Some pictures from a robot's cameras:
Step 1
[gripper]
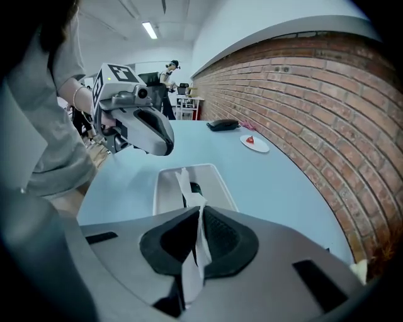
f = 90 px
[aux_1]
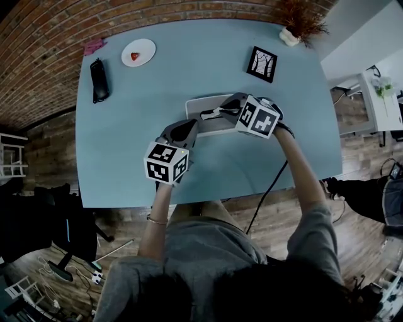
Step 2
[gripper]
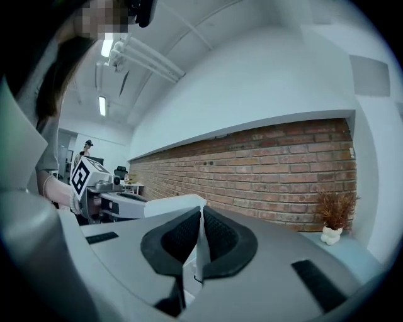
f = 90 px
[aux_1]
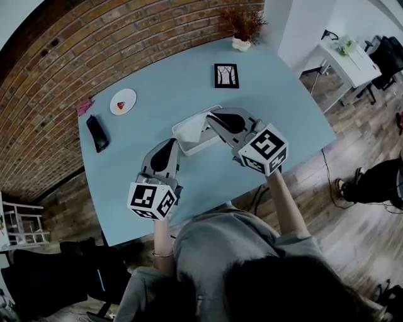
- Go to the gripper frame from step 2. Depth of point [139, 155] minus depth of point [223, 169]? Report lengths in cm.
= 132.3
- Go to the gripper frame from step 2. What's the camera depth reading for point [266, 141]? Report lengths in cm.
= 57.8
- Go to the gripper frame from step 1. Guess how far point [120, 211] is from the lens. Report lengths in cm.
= 15.3
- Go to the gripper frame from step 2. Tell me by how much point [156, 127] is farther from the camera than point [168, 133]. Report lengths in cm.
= 41.6
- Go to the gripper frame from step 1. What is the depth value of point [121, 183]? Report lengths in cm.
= 20.4
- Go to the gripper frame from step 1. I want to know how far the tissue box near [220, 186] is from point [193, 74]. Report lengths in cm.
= 369.5
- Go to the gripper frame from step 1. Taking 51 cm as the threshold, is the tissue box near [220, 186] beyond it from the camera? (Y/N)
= N
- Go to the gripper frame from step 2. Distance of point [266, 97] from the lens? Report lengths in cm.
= 48.2
